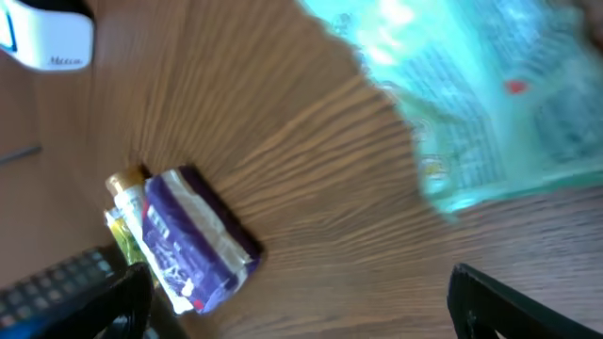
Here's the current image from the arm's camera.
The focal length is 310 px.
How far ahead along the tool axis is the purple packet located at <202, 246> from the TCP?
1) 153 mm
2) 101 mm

1)

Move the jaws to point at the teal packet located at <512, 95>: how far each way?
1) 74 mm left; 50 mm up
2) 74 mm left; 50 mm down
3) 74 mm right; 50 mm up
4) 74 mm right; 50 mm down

3)

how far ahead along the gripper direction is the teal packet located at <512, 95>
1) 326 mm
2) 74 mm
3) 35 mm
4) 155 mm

3)

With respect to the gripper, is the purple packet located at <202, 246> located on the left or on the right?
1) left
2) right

1)

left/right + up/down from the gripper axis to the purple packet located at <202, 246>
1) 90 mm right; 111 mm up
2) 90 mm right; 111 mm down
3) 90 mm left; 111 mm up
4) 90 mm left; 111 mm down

4)

